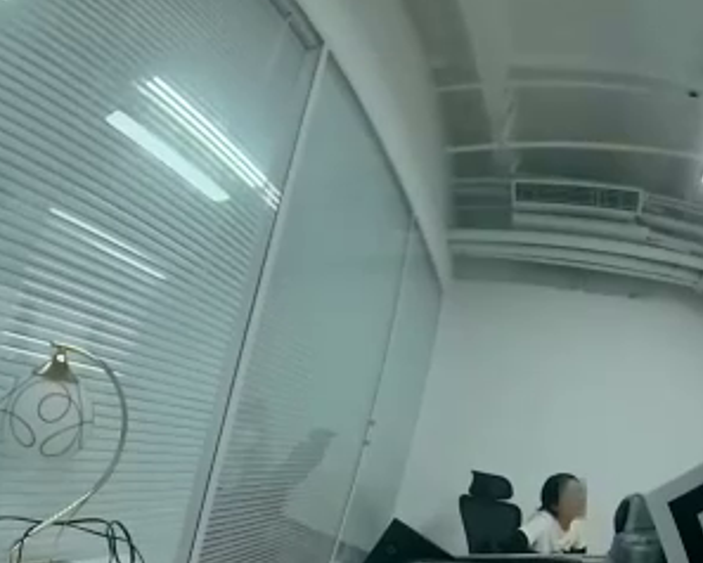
### Find the depth of point (x=415, y=256).
223 cm

### Range to point (x=230, y=389)?
82 cm

### What distance is point (x=573, y=332) from the camera at?
273 cm

### Assess if point (x=469, y=462) is at a larger distance from the camera than point (x=434, y=360).
nope

### Camera distance of point (x=453, y=467)?
241 cm

### please estimate depth for point (x=401, y=273)
200 cm

